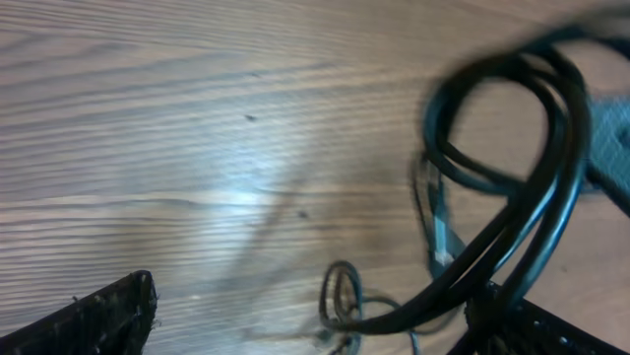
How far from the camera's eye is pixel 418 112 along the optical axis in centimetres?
34.8

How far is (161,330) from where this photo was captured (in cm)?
24.2

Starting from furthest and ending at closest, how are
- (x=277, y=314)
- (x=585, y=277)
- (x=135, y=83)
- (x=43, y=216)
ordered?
(x=585, y=277) → (x=277, y=314) → (x=135, y=83) → (x=43, y=216)

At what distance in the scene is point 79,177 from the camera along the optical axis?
232 mm

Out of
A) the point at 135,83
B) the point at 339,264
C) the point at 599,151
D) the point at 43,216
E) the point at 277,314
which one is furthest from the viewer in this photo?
the point at 339,264

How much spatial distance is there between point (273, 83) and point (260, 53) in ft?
0.095

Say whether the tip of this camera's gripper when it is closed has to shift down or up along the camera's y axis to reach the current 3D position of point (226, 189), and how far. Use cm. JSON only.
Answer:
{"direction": "up", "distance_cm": 2.4}

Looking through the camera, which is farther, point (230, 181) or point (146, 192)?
point (230, 181)

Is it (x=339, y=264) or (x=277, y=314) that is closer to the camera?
(x=277, y=314)

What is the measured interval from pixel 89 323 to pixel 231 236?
0.201 metres

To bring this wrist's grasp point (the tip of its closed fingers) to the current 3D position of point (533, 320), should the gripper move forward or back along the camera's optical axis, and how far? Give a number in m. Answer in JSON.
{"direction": "back", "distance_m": 0.027}

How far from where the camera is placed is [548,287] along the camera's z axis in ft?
1.298

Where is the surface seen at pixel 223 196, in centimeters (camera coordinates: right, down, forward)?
(-7.7, 1.6, 26.7)

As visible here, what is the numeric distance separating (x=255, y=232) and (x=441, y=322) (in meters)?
0.220

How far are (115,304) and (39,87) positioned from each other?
0.771 ft

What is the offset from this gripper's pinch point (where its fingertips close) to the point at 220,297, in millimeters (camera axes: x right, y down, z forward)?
(-76, 63, 164)

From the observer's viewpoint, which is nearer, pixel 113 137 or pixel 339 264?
pixel 113 137

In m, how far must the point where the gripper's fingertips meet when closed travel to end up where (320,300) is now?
0.208

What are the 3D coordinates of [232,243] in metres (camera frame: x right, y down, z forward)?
(-0.069, 0.054, 0.266)

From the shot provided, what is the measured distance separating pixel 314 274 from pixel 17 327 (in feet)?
0.697

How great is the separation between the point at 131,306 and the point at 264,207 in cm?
19.6

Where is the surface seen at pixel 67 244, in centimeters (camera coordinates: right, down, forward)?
(-17.7, 4.7, 22.6)

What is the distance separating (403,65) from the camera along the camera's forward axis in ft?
1.138

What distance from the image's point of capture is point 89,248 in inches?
9.05

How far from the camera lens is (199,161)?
0.263 meters

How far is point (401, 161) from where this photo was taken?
1.096 ft

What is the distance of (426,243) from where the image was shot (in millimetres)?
336
